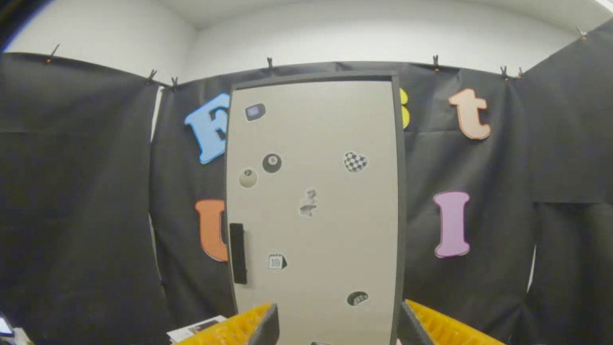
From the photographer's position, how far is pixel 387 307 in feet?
1.50

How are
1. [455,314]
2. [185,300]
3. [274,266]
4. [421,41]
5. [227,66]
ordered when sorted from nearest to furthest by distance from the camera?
1. [274,266]
2. [455,314]
3. [185,300]
4. [421,41]
5. [227,66]

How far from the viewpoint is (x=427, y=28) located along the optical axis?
3.979ft

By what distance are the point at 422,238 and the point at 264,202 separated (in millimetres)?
711

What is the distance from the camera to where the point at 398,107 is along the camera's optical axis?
0.51 m

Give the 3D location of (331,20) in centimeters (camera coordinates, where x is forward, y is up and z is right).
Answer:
(137.7, 111.1, 11.8)

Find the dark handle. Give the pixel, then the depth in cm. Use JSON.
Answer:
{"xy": [238, 253], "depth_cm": 53.6}

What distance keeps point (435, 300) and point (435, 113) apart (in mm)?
933

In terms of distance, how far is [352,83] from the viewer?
541mm

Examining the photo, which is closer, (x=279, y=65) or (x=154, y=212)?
(x=154, y=212)

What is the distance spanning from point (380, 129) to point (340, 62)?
829 mm

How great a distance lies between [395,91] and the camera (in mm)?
522

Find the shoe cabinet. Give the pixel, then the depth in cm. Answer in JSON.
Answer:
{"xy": [316, 226], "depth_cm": 51.1}

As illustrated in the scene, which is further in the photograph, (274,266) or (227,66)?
(227,66)

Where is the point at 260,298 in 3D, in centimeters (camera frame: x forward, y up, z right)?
(52.0, -32.0, -11.2)

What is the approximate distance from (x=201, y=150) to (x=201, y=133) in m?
0.10

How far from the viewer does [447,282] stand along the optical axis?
2.901ft

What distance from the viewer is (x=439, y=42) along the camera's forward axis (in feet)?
3.82

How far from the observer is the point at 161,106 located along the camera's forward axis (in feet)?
4.13
